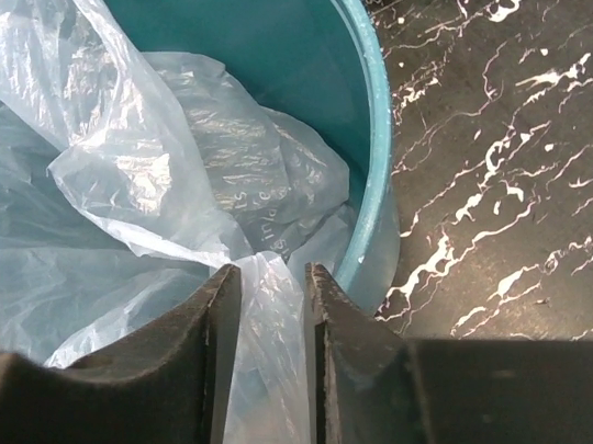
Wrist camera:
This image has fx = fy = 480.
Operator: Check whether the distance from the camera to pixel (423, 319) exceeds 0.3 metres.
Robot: Yes.
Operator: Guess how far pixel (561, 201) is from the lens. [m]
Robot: Approximately 0.394 metres.
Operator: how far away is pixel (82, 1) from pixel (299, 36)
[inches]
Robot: Approximately 4.4 inches.
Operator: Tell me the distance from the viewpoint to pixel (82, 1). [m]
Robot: Approximately 0.218 metres.
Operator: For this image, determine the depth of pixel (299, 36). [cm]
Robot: Approximately 26.4 centimetres.
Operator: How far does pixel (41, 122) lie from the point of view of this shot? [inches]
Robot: Approximately 9.2 inches.
